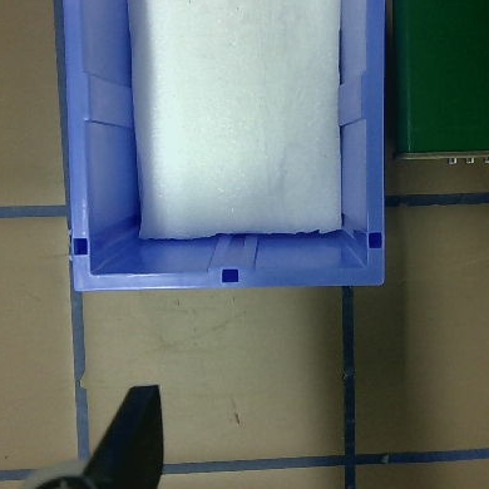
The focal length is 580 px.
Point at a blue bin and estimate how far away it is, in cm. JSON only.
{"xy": [112, 260], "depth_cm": 40.8}
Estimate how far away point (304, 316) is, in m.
0.53
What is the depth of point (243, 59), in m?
0.47
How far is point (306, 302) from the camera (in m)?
0.53
